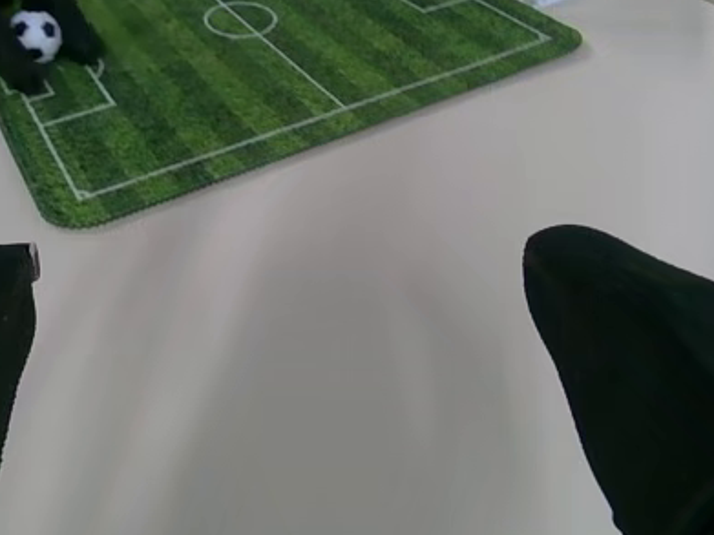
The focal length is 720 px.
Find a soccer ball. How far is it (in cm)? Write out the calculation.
Location: (35, 30)
Edges: (24, 12), (54, 56)
Span in pixels = √((54 − 24)² + (56 − 12)²) = 53 px
True span ≈ 2.1 cm
Distance = focal length × true span ÷ span in pixels = 720 × 2.1 ÷ 53 = 28.5 cm
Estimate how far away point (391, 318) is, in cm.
19.5
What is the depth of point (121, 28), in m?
0.325
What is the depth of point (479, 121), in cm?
26.3
